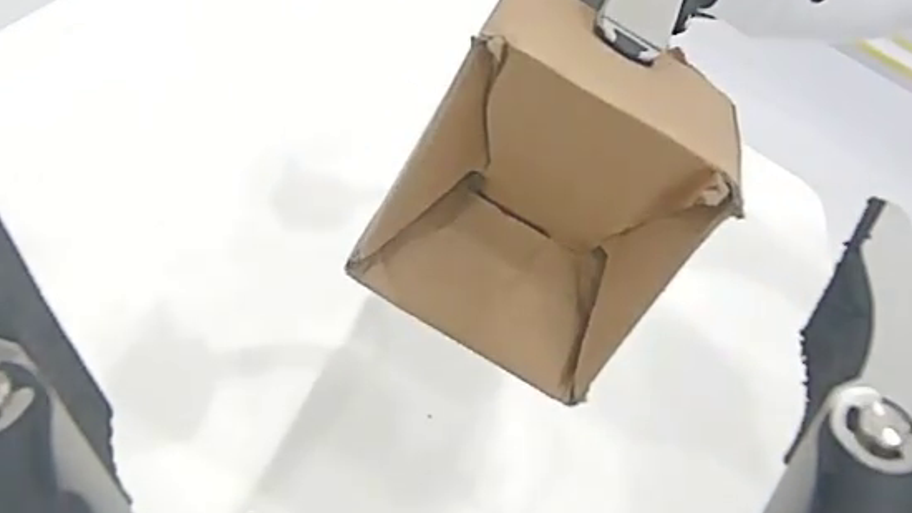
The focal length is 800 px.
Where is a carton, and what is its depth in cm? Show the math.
Location: (582, 178)
Edges: (431, 118), (683, 265)
Apparent span = √((683 − 431)² + (265 − 118)²) = 292 px
True span ≈ 7.4 cm
Distance = focal length × true span / apparent span = 800 × 7.4 / 292 = 20.3 cm
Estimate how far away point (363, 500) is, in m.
0.352
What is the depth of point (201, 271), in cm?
40.1
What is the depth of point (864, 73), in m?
2.727
